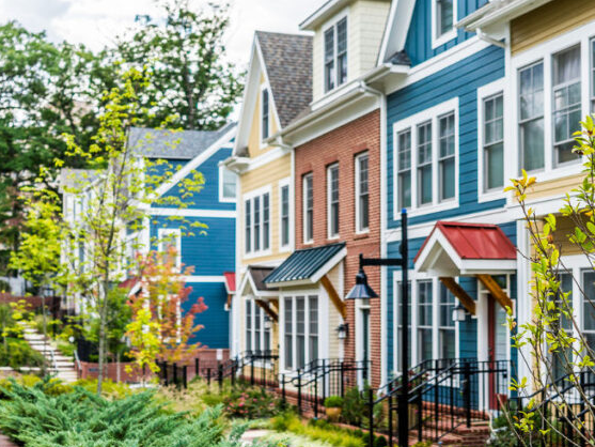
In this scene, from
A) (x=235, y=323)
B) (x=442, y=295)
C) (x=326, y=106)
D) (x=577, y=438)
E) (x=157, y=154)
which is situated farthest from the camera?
(x=157, y=154)

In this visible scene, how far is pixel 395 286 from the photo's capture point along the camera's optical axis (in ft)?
70.4

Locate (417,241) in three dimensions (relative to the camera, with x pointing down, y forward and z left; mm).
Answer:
(333, 20790, -2252)

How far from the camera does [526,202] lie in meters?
15.6

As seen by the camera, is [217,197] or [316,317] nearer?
[316,317]

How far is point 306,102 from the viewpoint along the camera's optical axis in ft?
94.6

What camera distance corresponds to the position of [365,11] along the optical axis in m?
23.6

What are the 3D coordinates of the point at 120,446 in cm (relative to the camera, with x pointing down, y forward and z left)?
(280, 1413, 222)

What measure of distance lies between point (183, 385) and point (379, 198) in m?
6.84

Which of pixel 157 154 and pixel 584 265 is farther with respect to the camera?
pixel 157 154

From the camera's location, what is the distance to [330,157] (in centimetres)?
2513

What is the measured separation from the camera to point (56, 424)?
16.6 m

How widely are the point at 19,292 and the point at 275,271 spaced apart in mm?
35563

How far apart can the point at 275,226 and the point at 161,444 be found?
16.2 meters

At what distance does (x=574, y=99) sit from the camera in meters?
14.9

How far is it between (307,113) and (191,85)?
3514cm

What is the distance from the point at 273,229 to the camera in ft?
96.8

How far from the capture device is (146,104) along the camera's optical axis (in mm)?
59685

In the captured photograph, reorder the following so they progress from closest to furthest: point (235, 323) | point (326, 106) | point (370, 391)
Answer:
point (370, 391)
point (326, 106)
point (235, 323)

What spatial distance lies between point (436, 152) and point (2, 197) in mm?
41151

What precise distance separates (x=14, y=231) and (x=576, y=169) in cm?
4939

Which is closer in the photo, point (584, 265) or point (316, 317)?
point (584, 265)

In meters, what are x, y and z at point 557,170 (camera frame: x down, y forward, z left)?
(-0.71, 14.78, -3.50)
